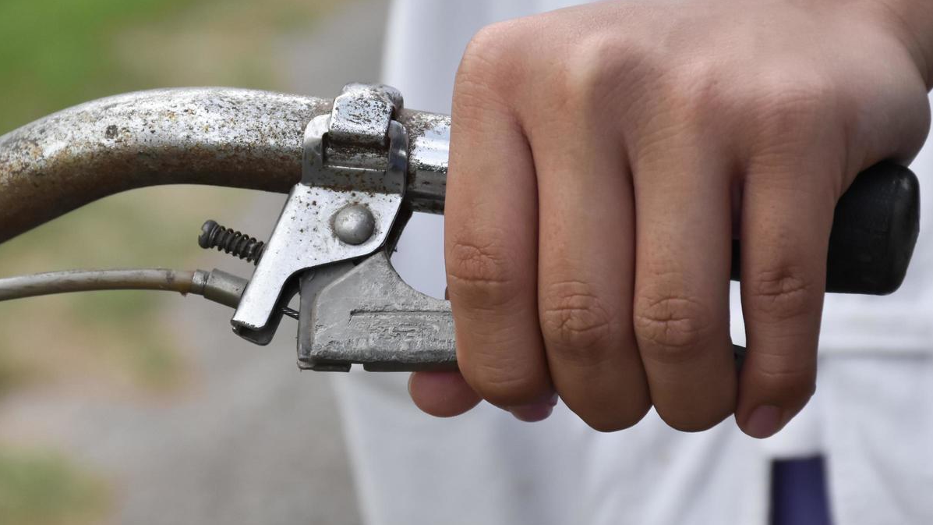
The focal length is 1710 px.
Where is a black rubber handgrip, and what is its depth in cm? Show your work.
Location: (871, 233)
Edge pixels: (827, 290), (917, 178)
Apparent span = √((917 - 827)² + (290 - 178)²) = 144 px
Real span ≈ 3.3 cm
Depth = focal length · real span / apparent span = 1710 · 3.3 / 144 = 39.2 cm
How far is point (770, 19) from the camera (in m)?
0.41
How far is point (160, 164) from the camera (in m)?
0.43
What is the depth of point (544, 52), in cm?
40.2
